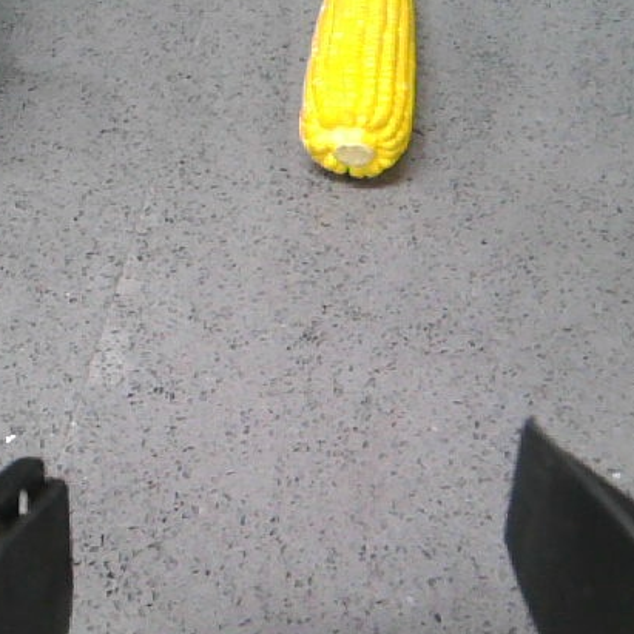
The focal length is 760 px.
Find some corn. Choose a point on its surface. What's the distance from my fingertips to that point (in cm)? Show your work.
Where the fingertips would meet: at (289, 506), depth ≈ 11.7 cm
Corn: at (358, 101), depth ≈ 33.3 cm
Ahead = object depth − fingertip depth = 33.3 − 11.7 = 21.6 cm
Right of the fingertips ≈ 3.6 cm
Down from the fingertips ≈ -11.8 cm
Straight-line distance = √(ahead² + right² + down²) = √(21.6² + 3.6² + (-11.8)²) = 24.9 cm
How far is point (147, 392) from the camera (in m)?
0.29
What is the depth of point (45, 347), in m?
0.30
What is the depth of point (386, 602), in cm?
25.0
